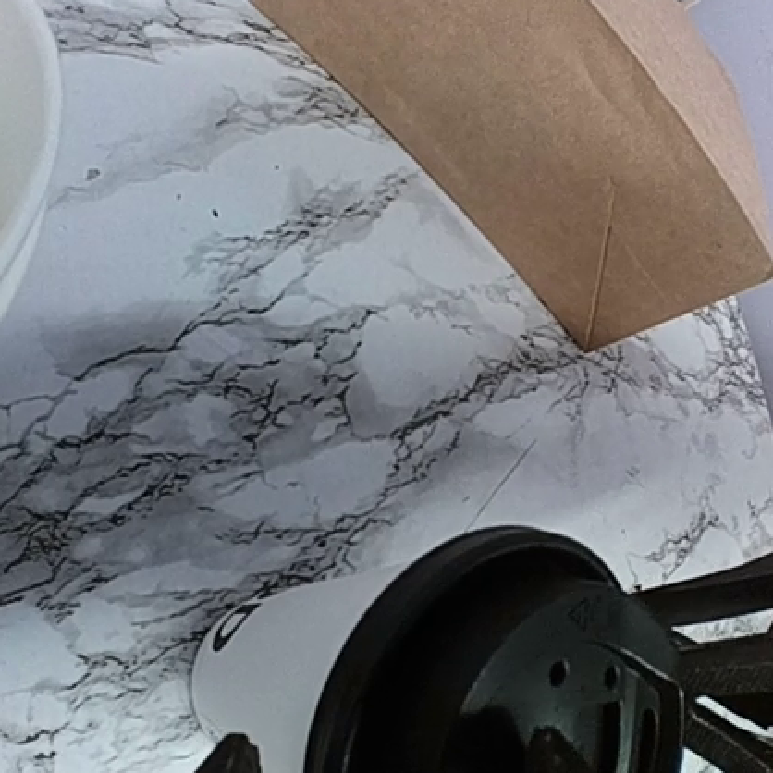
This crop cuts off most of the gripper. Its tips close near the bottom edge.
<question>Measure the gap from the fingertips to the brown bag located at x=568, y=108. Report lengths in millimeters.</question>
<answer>Distance is 249 mm.</answer>
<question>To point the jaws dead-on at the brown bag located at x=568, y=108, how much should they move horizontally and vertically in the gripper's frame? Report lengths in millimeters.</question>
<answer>Go 76 mm right and 116 mm up.</answer>
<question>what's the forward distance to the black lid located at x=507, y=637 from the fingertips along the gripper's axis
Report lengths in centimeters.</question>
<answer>I'd say 1 cm.</answer>
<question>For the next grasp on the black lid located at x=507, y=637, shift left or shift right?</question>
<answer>Going by the photo, right.</answer>
